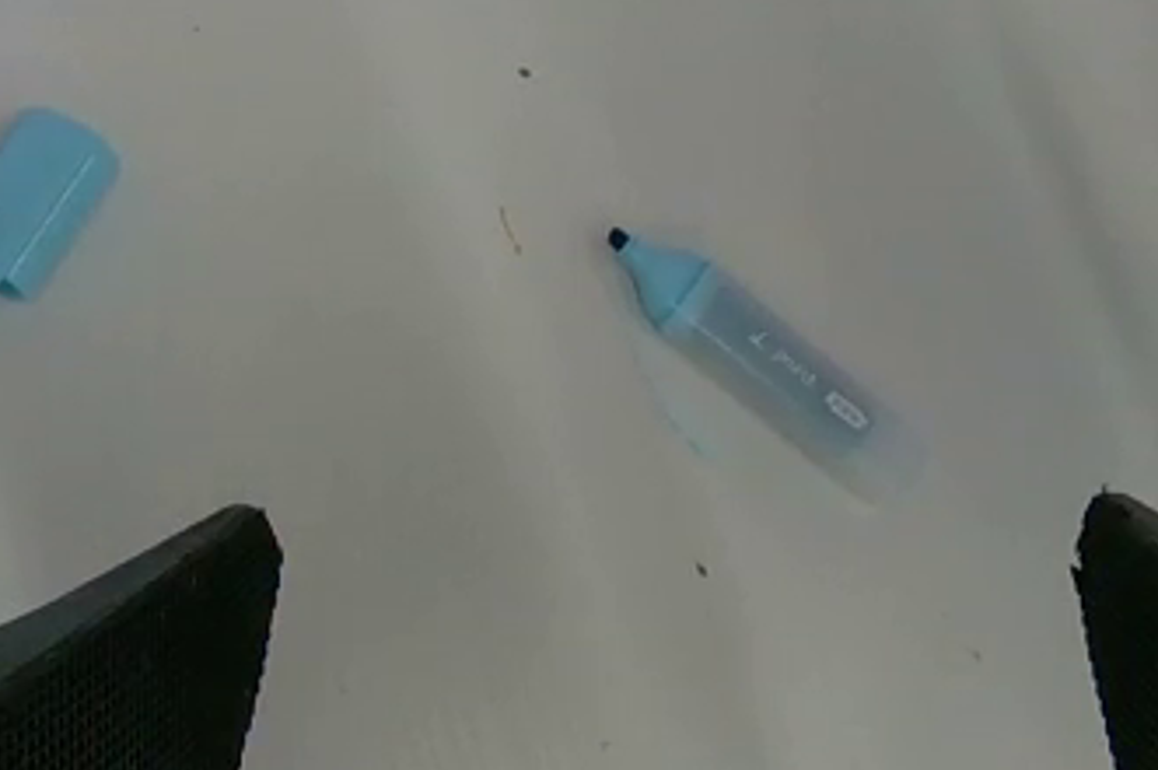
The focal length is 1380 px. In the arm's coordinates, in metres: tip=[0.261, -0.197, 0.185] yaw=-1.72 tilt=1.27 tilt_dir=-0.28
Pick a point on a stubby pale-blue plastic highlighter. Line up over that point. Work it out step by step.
Stubby pale-blue plastic highlighter: at (757, 365)
Spot straight below the gripper: (361, 705)
Error right in the picture ~ 0.096 m
Error up in the picture ~ 0.092 m
Picture right, in the arm's axes = (cos(yaw), sin(yaw)) = (cos(-1.72), sin(-1.72)) = (-0.149, -0.989)
Picture up, in the arm's axes = (-sin(yaw), cos(yaw)) = (0.989, -0.149)
Move = error right * picture right + error up * picture up = 0.096 * (-0.149, -0.989) + 0.092 * (0.989, -0.149) = (0.077, -0.109) m
New position = tip + move = (0.261, -0.197) + (0.077, -0.109) = (0.338, -0.306) m
Distance to move = sqrt(0.077**2 + (-0.109)**2) = 0.133 m
Lined up before the move (within 0.02 m)? 0.133 >= 0.02, so no
